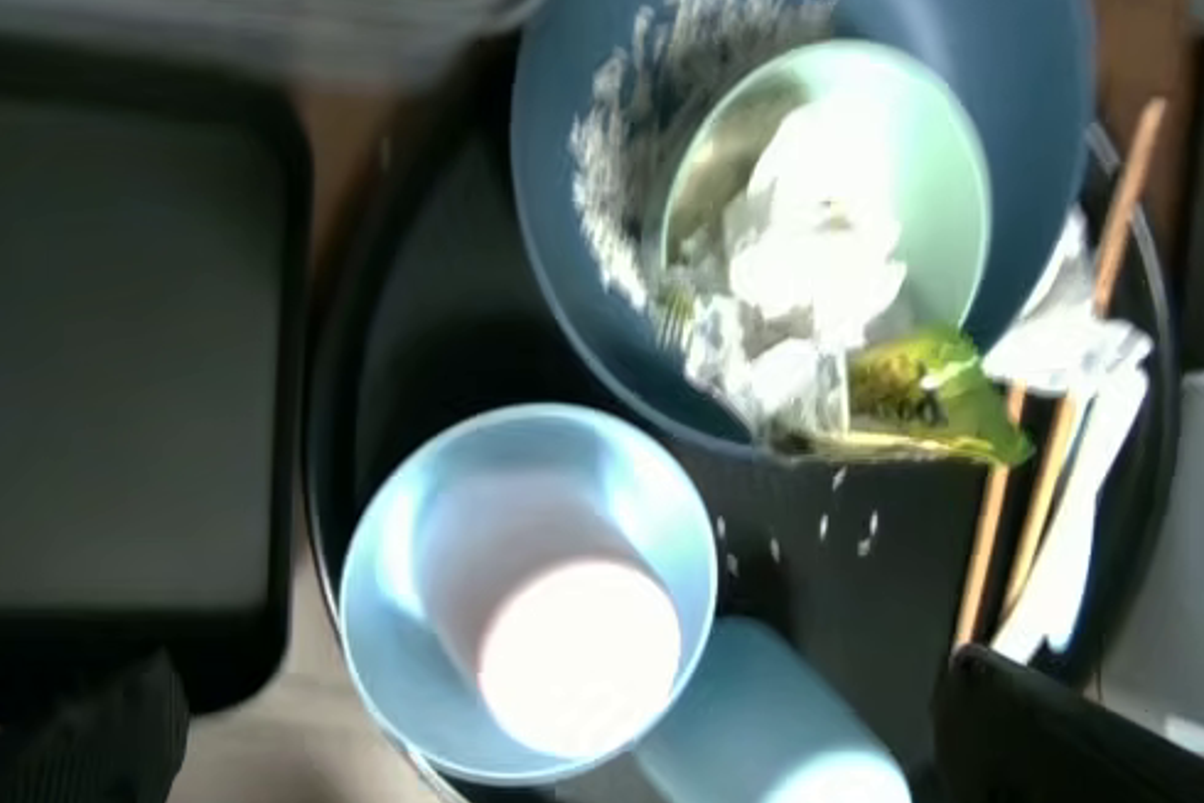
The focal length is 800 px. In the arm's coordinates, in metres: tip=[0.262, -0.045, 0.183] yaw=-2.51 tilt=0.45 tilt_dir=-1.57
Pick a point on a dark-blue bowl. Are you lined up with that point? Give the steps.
Dark-blue bowl: pixel (568, 114)
Spot straight below the gripper: (421, 477)
Offset right in the picture ≈ 0.049 m
Offset up in the picture ≈ 0.113 m
Picture right, in the arm's axes = (cos(yaw), sin(yaw)) = (cos(-2.51), sin(-2.51)) = (-0.807, -0.590)
Picture up, in the arm's axes = (-sin(yaw), cos(yaw)) = (0.590, -0.807)
Move = offset right × picture right + offset up × picture up = 0.049 × (-0.807, -0.590) + 0.113 × (0.590, -0.807) = (0.027, -0.120) m
New position = tip + move = (0.262, -0.045) + (0.027, -0.120) = (0.289, -0.165) m
Distance to move = √(0.027² + (-0.120)²) = 0.123 m
Lined up (within 0.02 m)? 0.123 ≥ 0.02, so no
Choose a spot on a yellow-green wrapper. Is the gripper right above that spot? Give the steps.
Yellow-green wrapper: pixel (925, 396)
Spot straight below the gripper: (421, 477)
Offset right in the picture ≈ 0.157 m
Offset up in the picture ≈ 0.023 m
Picture right, in the arm's axes = (cos(yaw), sin(yaw)) = (cos(-2.51), sin(-2.51)) = (-0.807, -0.590)
Picture up, in the arm's axes = (-sin(yaw), cos(yaw)) = (0.590, -0.807)
Move = offset right × picture right + offset up × picture up = 0.157 × (-0.807, -0.590) + 0.023 × (0.590, -0.807) = (-0.113, -0.111) m
New position = tip + move = (0.262, -0.045) + (-0.113, -0.111) = (0.149, -0.156) m
Distance to move = √((-0.113)² + (-0.111)²) = 0.158 m
Lined up (within 0.02 m)? 0.158 ≥ 0.02, so no
